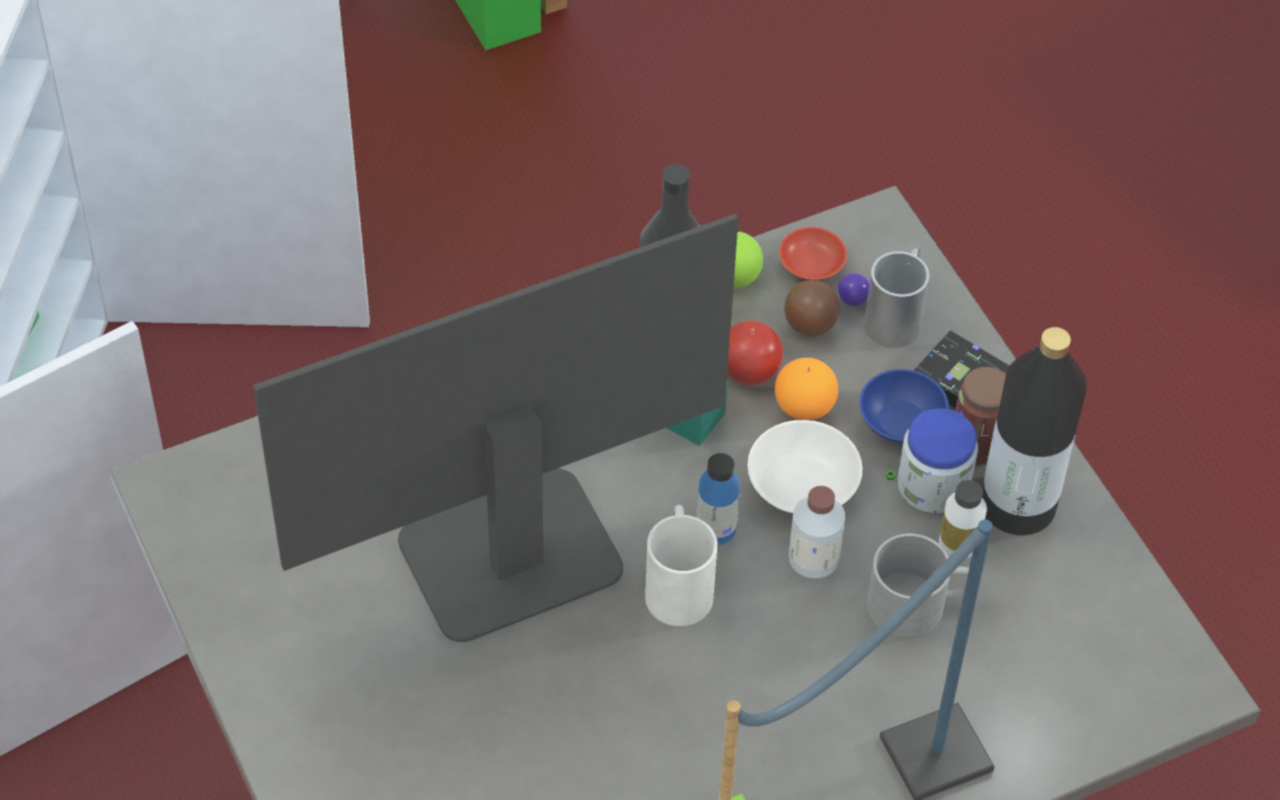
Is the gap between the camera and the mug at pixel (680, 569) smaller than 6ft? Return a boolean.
False
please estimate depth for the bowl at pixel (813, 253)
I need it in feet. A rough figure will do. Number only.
11
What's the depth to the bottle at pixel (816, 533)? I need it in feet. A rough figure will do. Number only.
10
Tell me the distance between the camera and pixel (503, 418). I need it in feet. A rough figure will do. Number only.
10
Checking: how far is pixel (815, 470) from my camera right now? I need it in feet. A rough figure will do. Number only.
11
